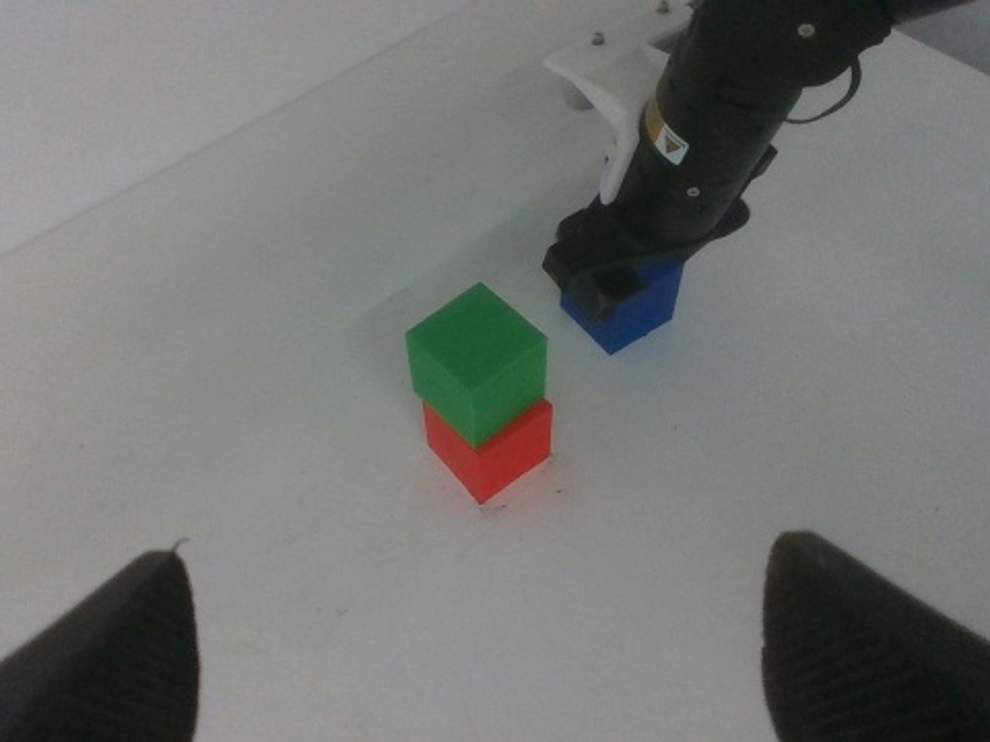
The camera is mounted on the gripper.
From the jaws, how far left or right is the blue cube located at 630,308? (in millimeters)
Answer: From here, 99 millimeters to the right.
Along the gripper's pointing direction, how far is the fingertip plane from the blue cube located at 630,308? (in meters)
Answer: Approximately 0.401 meters.
